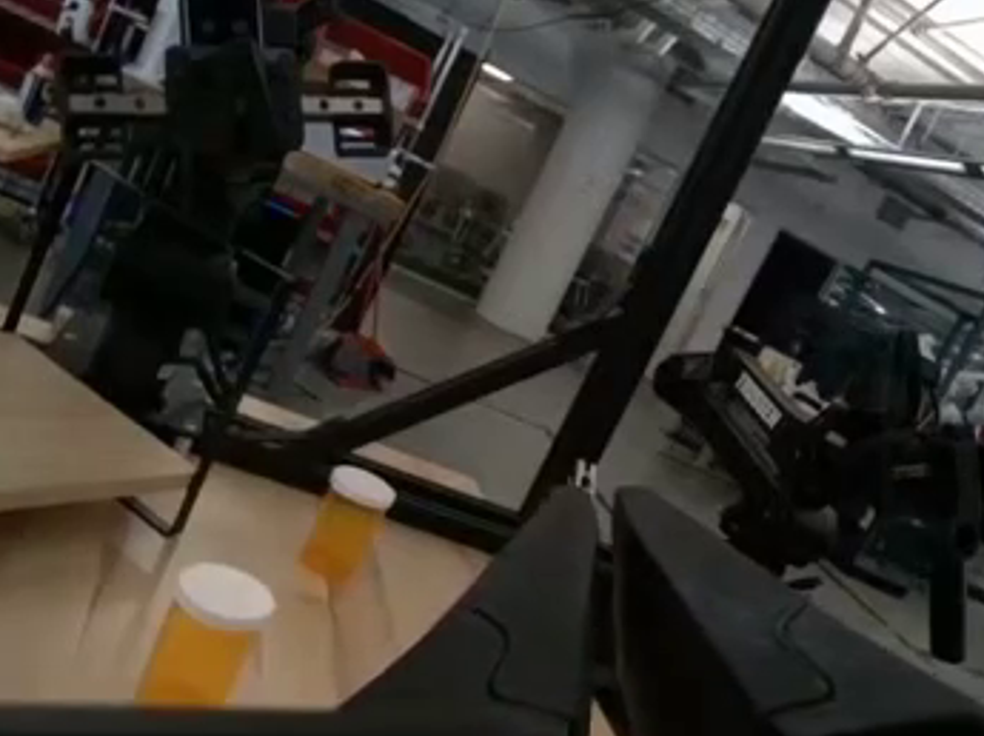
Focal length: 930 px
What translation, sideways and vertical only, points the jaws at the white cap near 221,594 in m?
0.149 left, then 0.178 down
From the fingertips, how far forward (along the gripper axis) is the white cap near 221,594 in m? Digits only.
0.260
